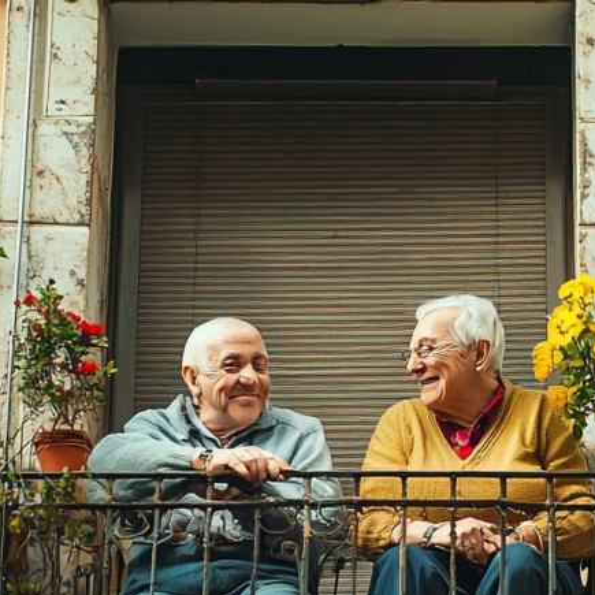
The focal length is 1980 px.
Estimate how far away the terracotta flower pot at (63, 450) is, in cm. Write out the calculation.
Edge pixels: (34, 445), (92, 445)
True size ≈ 15.7 cm
Size in the image = 92 - 34 = 58 px
Distance from the camera = focal length · true size / size in the image = 1980 · 15.7 / 58 = 536.0 cm
